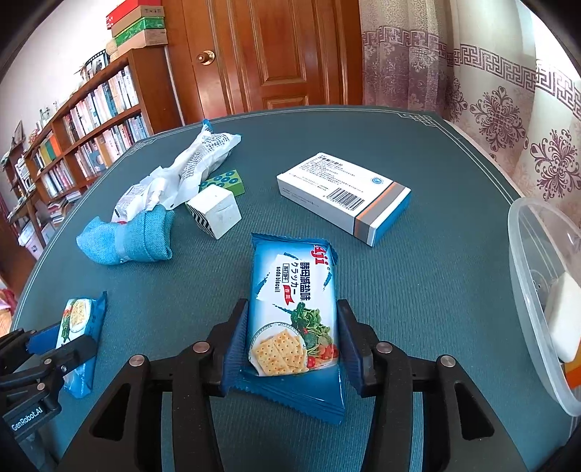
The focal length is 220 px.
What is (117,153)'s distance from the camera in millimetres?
824

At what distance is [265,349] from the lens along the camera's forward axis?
9.7 cm

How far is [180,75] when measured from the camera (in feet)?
2.29

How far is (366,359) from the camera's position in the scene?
2.78 inches

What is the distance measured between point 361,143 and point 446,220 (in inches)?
6.33

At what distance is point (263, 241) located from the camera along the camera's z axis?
136mm

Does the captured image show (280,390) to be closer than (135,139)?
Yes

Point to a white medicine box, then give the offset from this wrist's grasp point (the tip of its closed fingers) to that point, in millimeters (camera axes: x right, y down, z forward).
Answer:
(345, 196), offset (40, -74, 35)

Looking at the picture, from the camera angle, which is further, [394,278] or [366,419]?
[394,278]

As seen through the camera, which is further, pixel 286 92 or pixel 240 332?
pixel 286 92

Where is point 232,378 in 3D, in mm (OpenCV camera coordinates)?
(-23, 51, 73)

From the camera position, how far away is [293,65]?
2.253 ft

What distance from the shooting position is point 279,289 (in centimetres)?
11.5

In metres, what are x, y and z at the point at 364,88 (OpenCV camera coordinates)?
(0.223, -0.483, 0.534)

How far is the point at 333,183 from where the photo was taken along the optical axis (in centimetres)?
17.7

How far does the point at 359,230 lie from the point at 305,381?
0.346 ft

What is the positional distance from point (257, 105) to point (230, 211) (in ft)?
2.86

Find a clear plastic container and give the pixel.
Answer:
(537, 291)

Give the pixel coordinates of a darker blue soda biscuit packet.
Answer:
(294,312)

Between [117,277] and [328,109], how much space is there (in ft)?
1.45

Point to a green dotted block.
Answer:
(225, 182)
